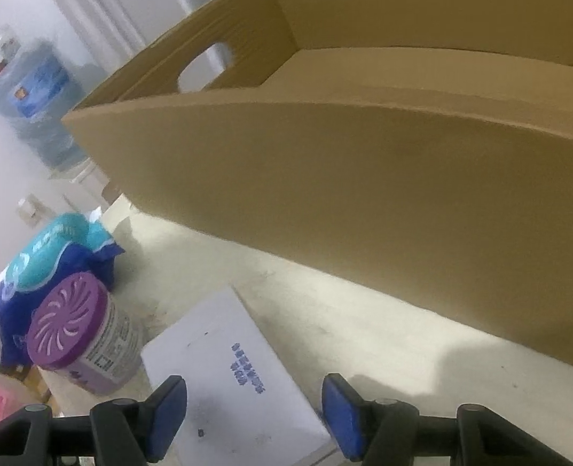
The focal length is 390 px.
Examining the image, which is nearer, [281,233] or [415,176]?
[415,176]

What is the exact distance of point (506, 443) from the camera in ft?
0.228

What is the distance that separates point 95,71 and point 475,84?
1.229 metres

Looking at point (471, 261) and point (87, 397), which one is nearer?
point (471, 261)

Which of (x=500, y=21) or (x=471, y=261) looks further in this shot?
(x=500, y=21)

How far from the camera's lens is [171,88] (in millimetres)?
350

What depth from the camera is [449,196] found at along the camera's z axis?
0.125 m

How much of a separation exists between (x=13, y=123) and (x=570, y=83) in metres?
1.249

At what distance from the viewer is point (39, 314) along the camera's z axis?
23.3cm

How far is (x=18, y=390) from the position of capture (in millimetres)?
607

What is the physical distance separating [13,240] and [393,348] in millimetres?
1340

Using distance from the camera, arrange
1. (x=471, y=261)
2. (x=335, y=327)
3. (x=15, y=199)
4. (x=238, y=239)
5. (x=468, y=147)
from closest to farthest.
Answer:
(x=468, y=147) < (x=471, y=261) < (x=335, y=327) < (x=238, y=239) < (x=15, y=199)

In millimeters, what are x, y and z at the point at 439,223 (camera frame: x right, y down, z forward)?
(55, -5, 138)

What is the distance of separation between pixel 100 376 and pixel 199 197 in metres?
0.130

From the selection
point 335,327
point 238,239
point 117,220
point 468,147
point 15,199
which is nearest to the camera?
point 468,147

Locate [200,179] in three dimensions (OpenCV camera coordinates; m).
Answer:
(-0.049, -0.031, 0.229)

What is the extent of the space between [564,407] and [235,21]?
1.397 feet

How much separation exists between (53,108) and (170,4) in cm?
60.8

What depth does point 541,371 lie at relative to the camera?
0.500ft

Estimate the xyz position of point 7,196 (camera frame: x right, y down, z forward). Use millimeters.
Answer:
(-885, -147, 1075)

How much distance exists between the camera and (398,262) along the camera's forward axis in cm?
17.7

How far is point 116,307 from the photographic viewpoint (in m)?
0.240

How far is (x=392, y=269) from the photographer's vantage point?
7.32 inches
